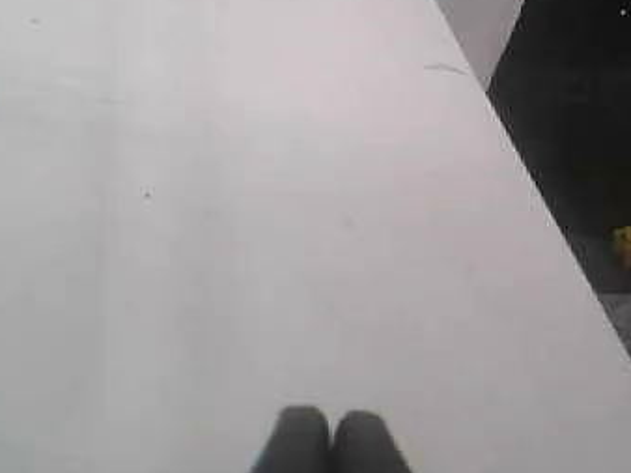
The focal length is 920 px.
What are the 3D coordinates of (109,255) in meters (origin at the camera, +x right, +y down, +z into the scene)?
(-0.084, 0.008, 0.377)

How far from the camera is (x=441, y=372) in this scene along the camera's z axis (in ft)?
1.208

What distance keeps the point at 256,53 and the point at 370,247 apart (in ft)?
0.624

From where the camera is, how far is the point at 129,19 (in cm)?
55.8

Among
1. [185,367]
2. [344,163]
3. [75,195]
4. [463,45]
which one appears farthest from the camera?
[463,45]

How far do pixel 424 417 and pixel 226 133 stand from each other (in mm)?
200

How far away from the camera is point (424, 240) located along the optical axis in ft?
1.457

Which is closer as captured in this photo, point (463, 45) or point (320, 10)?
point (320, 10)

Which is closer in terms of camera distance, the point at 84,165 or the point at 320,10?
the point at 84,165

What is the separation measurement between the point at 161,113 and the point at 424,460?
240 mm

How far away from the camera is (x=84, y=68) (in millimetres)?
496

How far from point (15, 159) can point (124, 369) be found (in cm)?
13.5

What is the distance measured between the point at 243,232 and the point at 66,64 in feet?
0.519

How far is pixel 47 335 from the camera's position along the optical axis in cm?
33.3

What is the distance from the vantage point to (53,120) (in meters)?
0.446

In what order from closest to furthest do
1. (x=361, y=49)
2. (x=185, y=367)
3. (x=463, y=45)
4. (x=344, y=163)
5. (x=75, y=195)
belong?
(x=185, y=367), (x=75, y=195), (x=344, y=163), (x=361, y=49), (x=463, y=45)

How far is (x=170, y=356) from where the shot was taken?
339 millimetres

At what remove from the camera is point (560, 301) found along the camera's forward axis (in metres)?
0.431

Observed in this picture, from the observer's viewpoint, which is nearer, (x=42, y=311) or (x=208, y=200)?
(x=42, y=311)

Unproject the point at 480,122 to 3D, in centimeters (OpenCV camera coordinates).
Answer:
(10.3, -7.1, 56.9)

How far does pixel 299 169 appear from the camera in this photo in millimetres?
469

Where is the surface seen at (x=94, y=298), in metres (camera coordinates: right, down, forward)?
(-0.085, 0.024, 0.355)

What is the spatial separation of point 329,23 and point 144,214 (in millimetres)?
278
